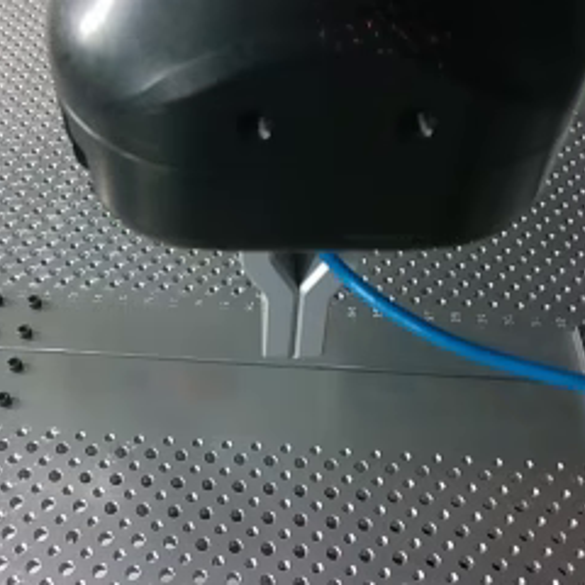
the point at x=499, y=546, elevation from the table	0 centimeters
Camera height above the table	44 centimeters
